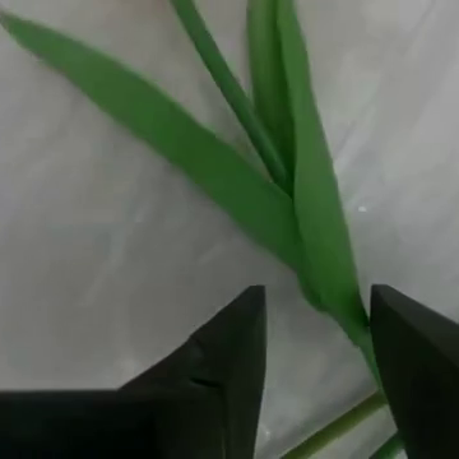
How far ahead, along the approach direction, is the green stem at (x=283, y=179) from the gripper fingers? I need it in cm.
1.6 cm.

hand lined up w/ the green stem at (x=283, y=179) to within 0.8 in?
No.

